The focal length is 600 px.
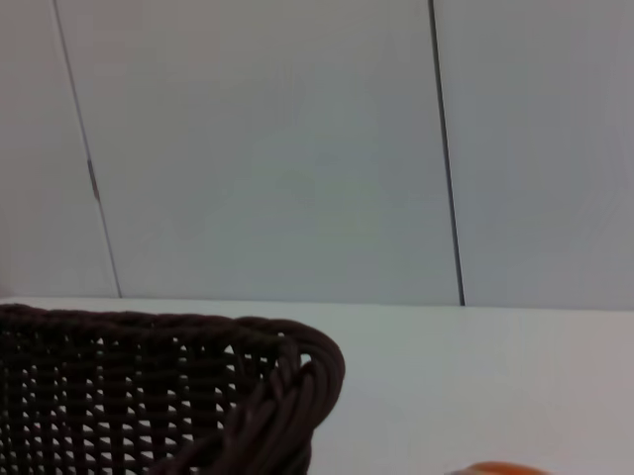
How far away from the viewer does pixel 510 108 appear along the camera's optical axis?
1.753ft

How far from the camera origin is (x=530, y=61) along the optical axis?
1.689ft

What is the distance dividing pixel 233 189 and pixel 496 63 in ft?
1.066

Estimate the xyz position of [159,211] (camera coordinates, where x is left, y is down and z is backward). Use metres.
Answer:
(0.207, -0.035, -0.762)

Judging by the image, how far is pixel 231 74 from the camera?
651 mm

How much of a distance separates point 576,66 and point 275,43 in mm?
288

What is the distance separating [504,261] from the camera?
1.924 feet

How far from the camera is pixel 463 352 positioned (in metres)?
0.545

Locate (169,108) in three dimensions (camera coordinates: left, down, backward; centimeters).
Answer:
(17.9, -15.2, -70.1)

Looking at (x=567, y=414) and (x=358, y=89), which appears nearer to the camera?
(x=567, y=414)

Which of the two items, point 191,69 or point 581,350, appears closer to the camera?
point 581,350

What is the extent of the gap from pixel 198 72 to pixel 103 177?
0.215m

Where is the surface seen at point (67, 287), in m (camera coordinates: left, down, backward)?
(0.375, 0.071, -0.887)

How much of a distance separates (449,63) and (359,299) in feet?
0.902

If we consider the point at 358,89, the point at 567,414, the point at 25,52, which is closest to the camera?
the point at 567,414

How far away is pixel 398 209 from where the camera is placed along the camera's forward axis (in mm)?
618

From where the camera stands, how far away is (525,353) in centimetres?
52.4

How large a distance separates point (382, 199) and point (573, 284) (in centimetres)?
19.9

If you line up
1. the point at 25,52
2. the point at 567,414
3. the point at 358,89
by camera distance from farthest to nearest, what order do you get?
1. the point at 25,52
2. the point at 358,89
3. the point at 567,414

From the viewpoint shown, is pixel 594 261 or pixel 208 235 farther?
pixel 208 235

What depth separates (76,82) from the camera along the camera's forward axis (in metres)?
0.750

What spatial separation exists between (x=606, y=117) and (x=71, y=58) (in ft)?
1.982

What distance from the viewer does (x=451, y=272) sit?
2.027 feet
